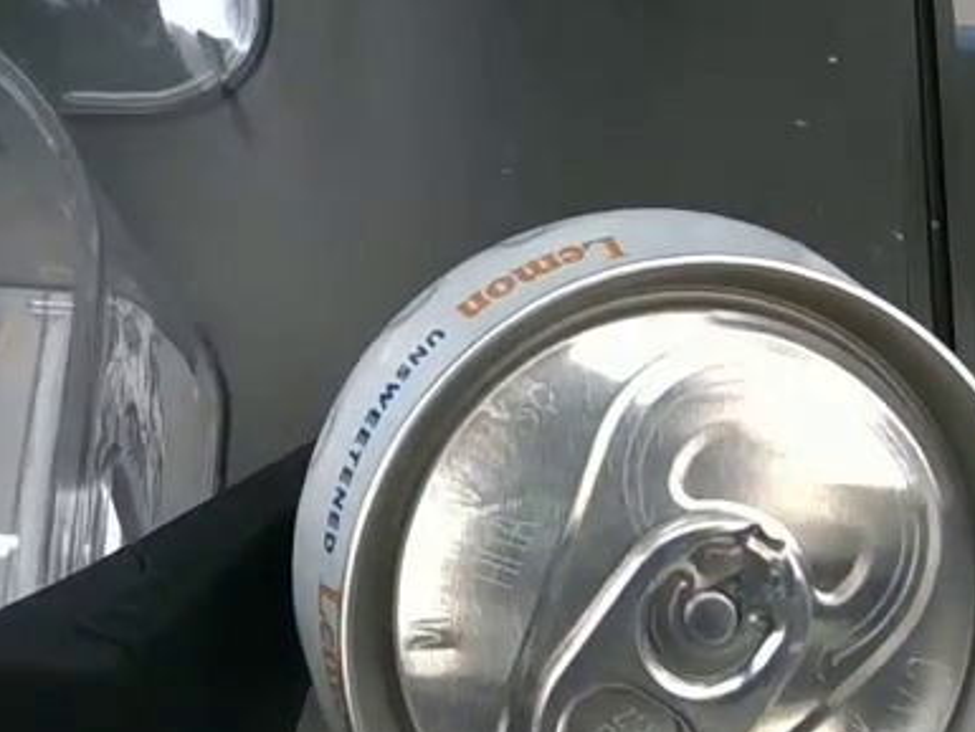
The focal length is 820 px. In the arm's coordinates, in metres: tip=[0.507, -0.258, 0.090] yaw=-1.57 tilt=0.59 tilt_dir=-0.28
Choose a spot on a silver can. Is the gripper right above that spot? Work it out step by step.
Silver can: at (669, 571)
Spot straight below the gripper: (604, 482)
Gap right in the picture ≈ -0.007 m (measured in the arm's xy plane; from this camera angle, the point appears right of the landing spot)
Gap up in the picture ≈ -0.009 m
Picture right, in the arm's axes = (cos(yaw), sin(yaw)) = (cos(-1.57), sin(-1.57)) = (0.001, -1.000)
Picture up, in the arm's axes = (-sin(yaw), cos(yaw)) = (1.000, 0.001)
Move = gap right × picture right + gap up × picture up = -0.007 × (0.001, -1.000) + (-0.009) × (1.000, 0.001) = (-0.009, 0.007) m
Goal = tip + move = (0.507, -0.258) + (-0.009, 0.007) = (0.498, -0.251) m
Distance to move = √((-0.009)² + 0.007²) = 0.011 m
Lined up (within 0.02 m)? 0.011 < 0.02, so yes
